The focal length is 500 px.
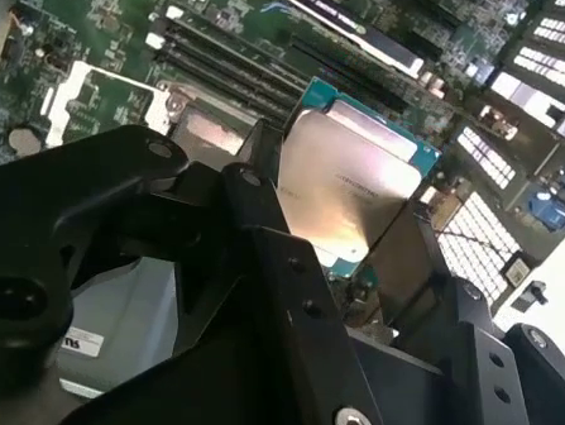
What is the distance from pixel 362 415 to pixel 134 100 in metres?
0.315

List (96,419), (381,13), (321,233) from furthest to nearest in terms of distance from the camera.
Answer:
(381,13) → (321,233) → (96,419)

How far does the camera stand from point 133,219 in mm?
100

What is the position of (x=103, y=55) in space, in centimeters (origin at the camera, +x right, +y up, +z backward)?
(-11.5, 10.2, -32.9)

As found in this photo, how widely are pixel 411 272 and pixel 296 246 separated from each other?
2.05 inches

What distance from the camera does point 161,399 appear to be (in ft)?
0.216

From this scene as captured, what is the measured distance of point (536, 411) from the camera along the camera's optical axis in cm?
9.7

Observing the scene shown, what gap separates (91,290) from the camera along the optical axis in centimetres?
33.3

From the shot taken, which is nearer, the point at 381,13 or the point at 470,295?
the point at 470,295

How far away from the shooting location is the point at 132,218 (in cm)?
10.0

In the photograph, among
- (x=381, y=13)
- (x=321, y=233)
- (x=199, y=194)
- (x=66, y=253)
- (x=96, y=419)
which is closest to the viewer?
(x=96, y=419)

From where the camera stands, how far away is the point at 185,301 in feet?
0.345

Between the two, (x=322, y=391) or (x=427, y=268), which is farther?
(x=427, y=268)

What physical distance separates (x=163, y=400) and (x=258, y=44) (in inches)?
11.42

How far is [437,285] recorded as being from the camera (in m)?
0.120

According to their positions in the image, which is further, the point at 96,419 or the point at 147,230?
the point at 147,230

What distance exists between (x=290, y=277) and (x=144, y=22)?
28.4 centimetres

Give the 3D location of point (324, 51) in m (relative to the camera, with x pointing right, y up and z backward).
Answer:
(0.028, 0.106, -0.325)

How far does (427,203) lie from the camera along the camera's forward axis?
1.180 feet

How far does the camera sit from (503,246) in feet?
0.906

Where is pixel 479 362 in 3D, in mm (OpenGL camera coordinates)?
(35, -26, -85)
